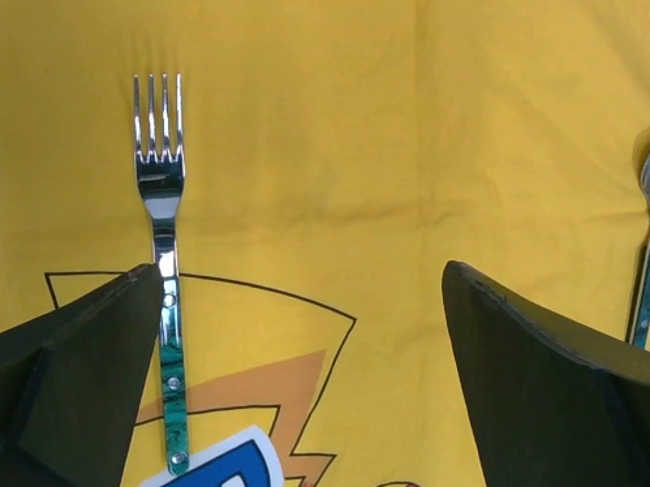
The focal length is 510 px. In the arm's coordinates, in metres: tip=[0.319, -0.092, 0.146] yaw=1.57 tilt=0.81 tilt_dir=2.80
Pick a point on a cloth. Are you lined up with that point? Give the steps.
Cloth: at (427, 82)
Spot straight below the gripper: (223, 221)
Gap right in the picture ≈ 0.119 m
Gap up in the picture ≈ 0.075 m
Picture right, in the arm's axes = (cos(yaw), sin(yaw)) = (cos(1.57), sin(1.57)) = (0.001, 1.000)
Picture up, in the arm's axes = (-sin(yaw), cos(yaw)) = (-1.000, 0.001)
Move = gap right × picture right + gap up × picture up = 0.119 × (0.001, 1.000) + 0.075 × (-1.000, 0.001) = (-0.075, 0.119) m
New position = tip + move = (0.319, -0.092) + (-0.075, 0.119) = (0.244, 0.027) m
Distance to move = √((-0.075)² + 0.119²) = 0.141 m
Lined up (within 0.02 m)? 0.141 ≥ 0.02, so no
